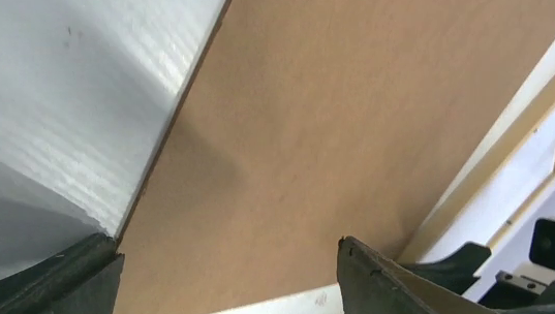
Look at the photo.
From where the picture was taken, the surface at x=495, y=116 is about 36 centimeters away.
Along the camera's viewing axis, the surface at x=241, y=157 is 17 centimeters out.
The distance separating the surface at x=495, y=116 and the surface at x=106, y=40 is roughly 33 centimeters.
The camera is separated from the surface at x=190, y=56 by 13 centimeters.
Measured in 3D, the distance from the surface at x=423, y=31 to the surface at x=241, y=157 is 11 centimeters.
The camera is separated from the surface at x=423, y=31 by 21 centimeters.
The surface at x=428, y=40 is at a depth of 22 centimeters.
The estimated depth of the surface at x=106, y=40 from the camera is 11 centimeters.
